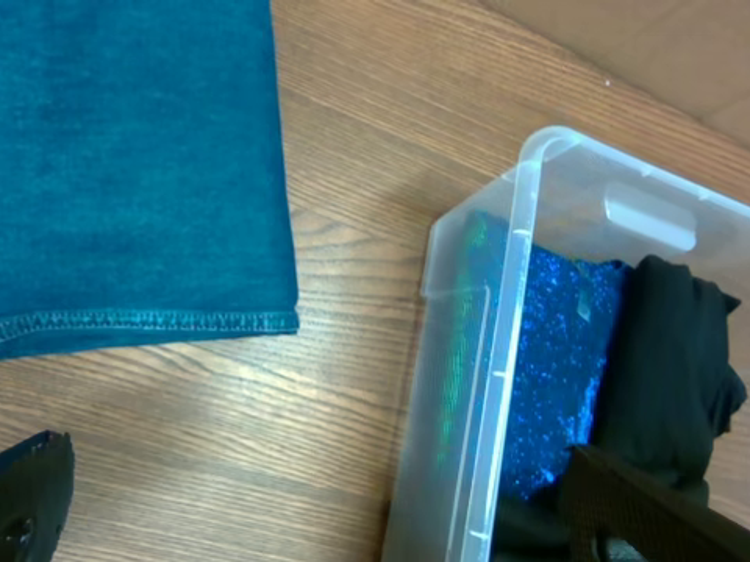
[request] Which side would I find the folded blue cloth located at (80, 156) on relative to my fingers, left or right? Reply in plain English.
[reply] To line up with the folded blue cloth, the gripper must shift left.
[request] How far to go forward till I'm level with the folded blue cloth (cm)? Reply in plain English.
[reply] Looking down the gripper's axis, the fingertips are behind the folded blue cloth by 22.0 cm.
